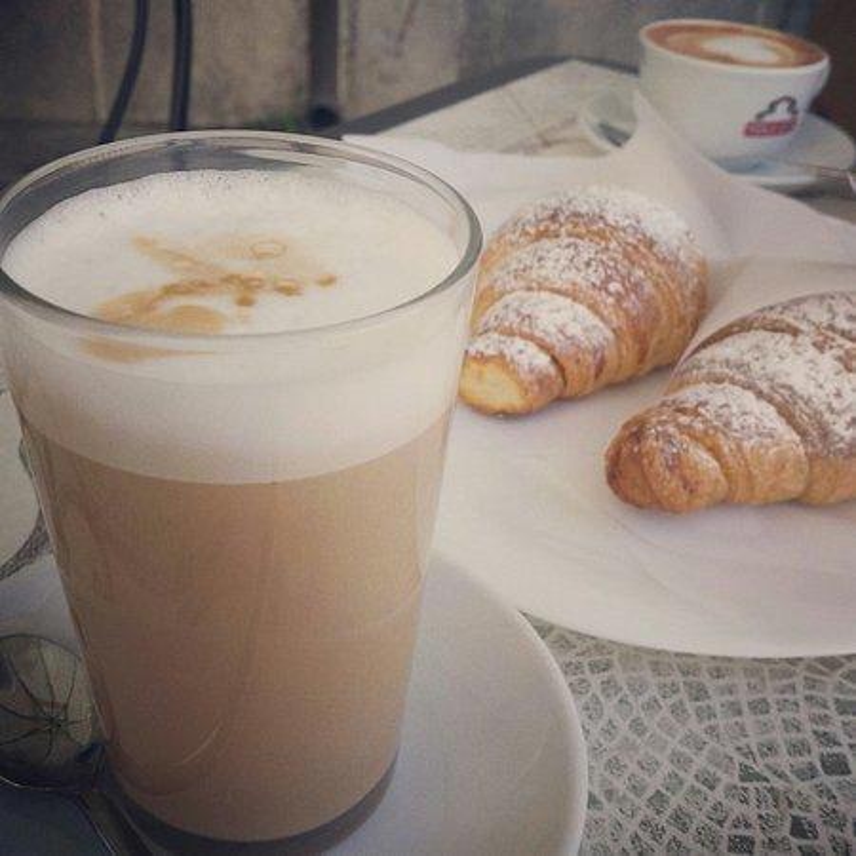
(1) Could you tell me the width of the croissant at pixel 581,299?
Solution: Roughly 8.0 centimeters.
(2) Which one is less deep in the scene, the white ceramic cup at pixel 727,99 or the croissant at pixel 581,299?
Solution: The croissant.
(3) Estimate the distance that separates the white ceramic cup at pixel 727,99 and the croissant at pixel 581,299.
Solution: Roughly 17.9 centimeters.
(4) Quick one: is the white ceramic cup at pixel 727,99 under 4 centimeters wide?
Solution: No.
